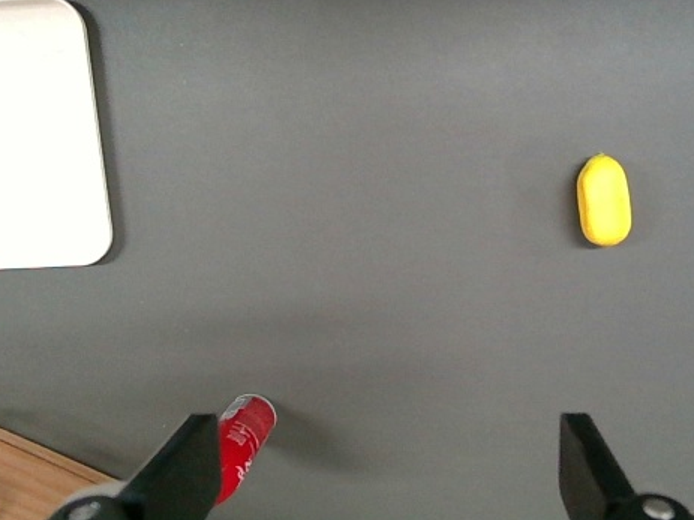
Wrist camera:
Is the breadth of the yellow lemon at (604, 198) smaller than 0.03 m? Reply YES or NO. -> NO.
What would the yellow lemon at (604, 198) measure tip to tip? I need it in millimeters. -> 87 mm.
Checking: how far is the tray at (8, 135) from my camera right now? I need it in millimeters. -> 576 mm.
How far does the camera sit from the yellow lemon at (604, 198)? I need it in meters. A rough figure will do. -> 0.52 m.
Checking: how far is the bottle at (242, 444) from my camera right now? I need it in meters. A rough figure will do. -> 0.54 m.
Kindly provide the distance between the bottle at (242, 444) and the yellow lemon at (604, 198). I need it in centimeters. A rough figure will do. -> 41 cm.
